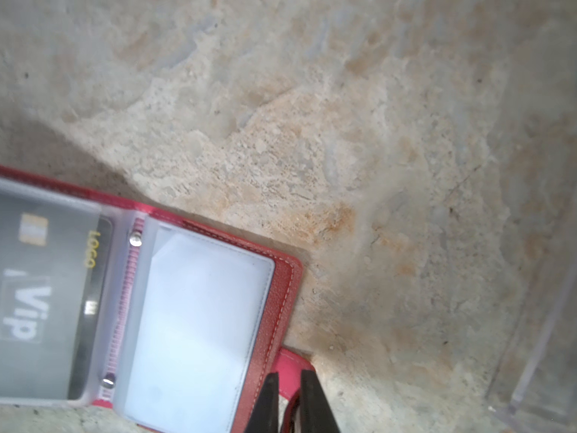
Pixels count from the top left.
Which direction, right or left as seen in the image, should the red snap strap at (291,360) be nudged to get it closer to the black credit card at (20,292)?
Left.
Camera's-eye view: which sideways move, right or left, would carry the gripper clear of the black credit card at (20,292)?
Right.
